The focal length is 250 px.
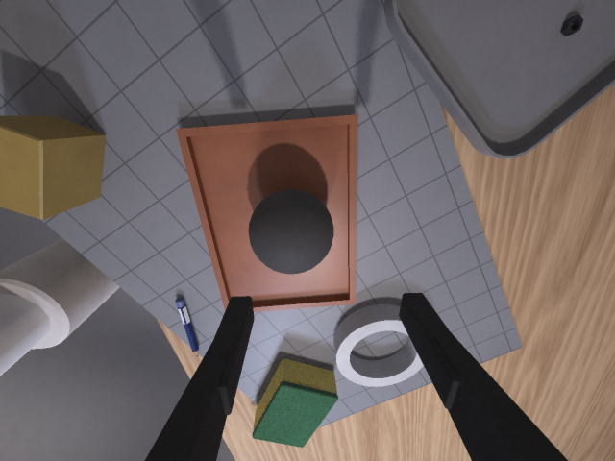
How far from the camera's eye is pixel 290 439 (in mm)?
318

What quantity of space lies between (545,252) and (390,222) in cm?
17.4

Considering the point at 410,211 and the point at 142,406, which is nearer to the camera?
the point at 410,211

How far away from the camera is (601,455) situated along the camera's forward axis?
0.443 meters

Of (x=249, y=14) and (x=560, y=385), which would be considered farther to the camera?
(x=560, y=385)

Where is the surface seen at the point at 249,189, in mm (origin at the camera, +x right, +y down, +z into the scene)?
(-51, -36, 215)

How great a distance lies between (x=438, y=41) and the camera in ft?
0.579

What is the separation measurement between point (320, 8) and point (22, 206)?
0.780 feet

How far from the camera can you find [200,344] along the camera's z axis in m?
0.292

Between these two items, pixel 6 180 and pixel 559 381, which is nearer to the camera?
pixel 6 180

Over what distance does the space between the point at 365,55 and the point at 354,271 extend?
0.180 meters

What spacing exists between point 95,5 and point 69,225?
175 millimetres

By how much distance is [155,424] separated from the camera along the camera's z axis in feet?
4.565

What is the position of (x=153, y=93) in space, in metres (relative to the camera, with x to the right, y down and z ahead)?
(-0.116, -0.103, 0.186)

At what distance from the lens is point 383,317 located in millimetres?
259

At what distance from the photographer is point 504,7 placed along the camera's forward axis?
0.557 ft

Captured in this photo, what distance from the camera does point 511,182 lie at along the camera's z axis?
22.7 cm
